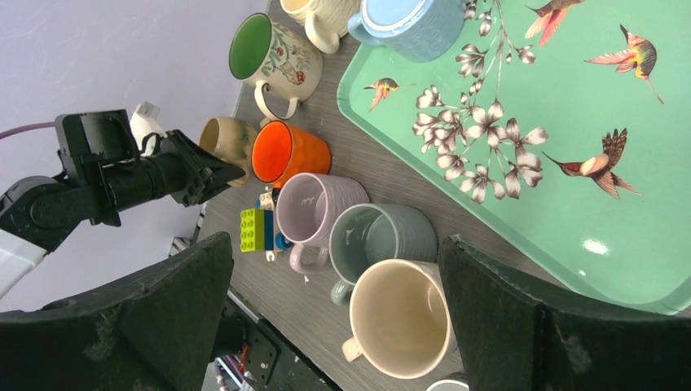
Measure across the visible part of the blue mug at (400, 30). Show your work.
Physical size ≈ 13.6 cm
Edge pixels: (349, 30), (459, 30)
Size in the image = 459 - 349 = 110 px
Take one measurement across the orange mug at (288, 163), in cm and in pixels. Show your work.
Physical size ≈ 8.6 cm
Edge pixels: (278, 187), (303, 130)
Size in the image = √((303 - 278)² + (187 - 130)²) = 62 px
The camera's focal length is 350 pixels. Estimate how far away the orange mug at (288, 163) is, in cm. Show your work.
Distance from the camera = focal length · physical size / size in the image = 350 · 8.6 / 62 = 48.5 cm
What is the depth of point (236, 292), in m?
0.641
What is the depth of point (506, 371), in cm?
8.8
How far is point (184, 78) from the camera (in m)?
0.699
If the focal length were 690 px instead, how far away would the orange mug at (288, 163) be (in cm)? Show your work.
Distance from the camera = focal length · physical size / size in the image = 690 · 8.6 / 62 = 95.7 cm
